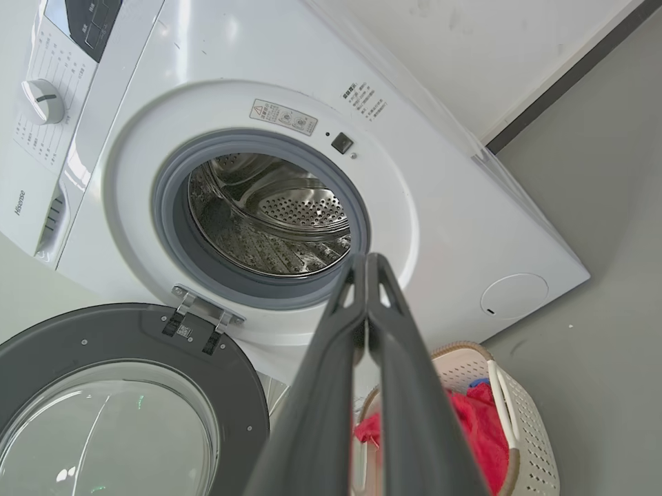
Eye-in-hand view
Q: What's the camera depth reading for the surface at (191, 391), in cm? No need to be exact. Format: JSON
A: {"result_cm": 59}
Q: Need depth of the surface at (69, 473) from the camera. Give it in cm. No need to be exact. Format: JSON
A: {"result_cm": 49}
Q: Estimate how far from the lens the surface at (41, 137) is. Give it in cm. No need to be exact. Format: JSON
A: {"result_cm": 48}
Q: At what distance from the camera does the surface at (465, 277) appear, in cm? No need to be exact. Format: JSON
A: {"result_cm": 54}
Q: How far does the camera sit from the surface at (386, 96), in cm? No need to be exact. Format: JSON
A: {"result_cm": 39}
